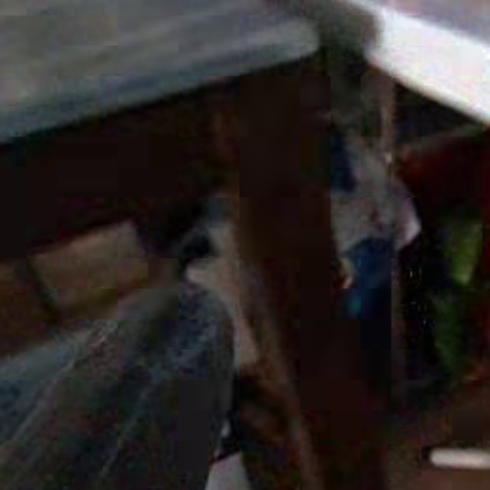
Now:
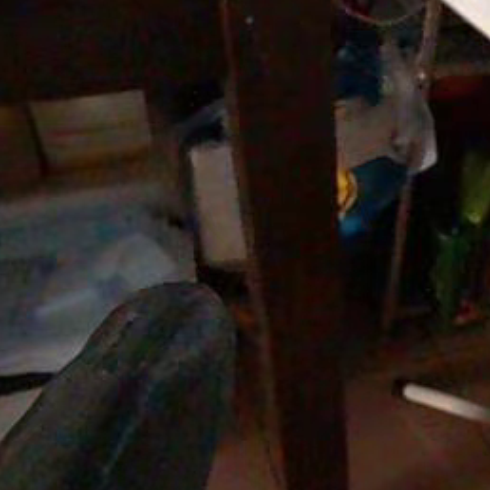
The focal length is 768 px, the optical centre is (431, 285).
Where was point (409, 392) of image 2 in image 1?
[436, 456]
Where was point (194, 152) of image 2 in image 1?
[191, 269]
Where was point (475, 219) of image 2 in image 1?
[465, 279]
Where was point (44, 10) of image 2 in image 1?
[65, 160]
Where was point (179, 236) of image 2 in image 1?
hidden
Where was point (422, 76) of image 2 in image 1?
[389, 158]
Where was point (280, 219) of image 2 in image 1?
[295, 306]
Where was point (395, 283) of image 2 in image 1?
[401, 356]
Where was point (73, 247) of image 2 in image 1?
hidden
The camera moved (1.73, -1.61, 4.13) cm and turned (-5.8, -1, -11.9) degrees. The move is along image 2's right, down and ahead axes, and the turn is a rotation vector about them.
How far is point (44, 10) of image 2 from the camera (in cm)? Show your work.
In image 1: (65, 160)
Lens distortion: small
Without the rotation = (65, 160) rotated by (5.8, 1, 11.9) degrees = (114, 7)
Parallax in x = 114 - 44 = 70 px
Pixels from centre = 114 - 431 = -317 px
Depth = (focal length * move right - pixels from centre * move ahead) / parallax = (768 * 1.73 - (-317) * 4.13) / 70 = (1328.64 - (-1309.21)) / 70 = 2637.85 / 70 = 37.7 cm
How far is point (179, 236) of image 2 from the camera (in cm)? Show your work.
In image 1: hidden, so can't triangulate
Depth ~ 88.2 cm
